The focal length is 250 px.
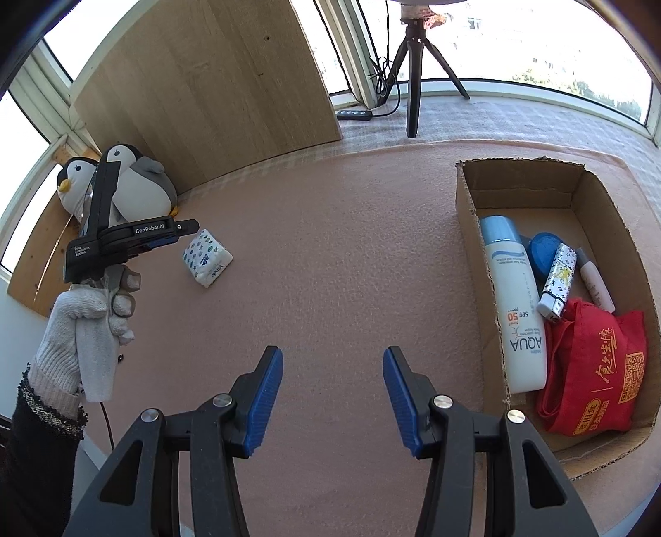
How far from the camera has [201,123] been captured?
1.115 feet

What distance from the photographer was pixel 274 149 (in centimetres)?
38.6

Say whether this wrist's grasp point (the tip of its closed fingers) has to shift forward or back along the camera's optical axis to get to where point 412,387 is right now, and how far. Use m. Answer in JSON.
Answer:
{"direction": "back", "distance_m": 0.047}

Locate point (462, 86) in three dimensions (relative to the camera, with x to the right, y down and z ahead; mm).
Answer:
(234, -358, 304)

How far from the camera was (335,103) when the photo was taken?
40.9 cm

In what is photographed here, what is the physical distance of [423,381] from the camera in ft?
0.282

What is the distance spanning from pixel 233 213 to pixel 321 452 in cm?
33.8

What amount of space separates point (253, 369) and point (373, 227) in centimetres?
19.0

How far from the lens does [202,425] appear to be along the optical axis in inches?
2.34

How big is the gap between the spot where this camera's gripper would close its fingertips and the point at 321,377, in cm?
9.2

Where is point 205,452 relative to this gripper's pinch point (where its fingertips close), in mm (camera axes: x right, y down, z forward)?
(-34, 6, -80)

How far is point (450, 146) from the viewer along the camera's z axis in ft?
0.925

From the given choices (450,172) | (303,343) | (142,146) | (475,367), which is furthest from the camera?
(142,146)

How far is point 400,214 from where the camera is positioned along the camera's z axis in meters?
0.258

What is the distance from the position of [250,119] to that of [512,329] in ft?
1.455

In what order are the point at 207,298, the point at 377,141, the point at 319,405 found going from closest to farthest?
the point at 319,405 → the point at 207,298 → the point at 377,141

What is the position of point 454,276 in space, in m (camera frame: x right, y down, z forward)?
(0.110, -0.009, 0.211)

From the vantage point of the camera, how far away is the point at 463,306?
0.197 meters

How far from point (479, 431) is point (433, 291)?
0.163 metres

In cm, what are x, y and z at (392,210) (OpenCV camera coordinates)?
(6.6, -8.3, 26.4)

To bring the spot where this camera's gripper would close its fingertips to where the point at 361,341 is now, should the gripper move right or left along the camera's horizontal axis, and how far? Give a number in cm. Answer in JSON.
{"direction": "right", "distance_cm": 2.4}

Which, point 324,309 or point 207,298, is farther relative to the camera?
point 207,298

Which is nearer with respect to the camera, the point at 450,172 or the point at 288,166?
the point at 450,172

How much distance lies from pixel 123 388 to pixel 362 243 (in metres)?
0.429

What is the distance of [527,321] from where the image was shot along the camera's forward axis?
13.6 cm

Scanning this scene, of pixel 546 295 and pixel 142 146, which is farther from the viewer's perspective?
pixel 142 146

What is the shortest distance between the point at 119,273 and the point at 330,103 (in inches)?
14.03
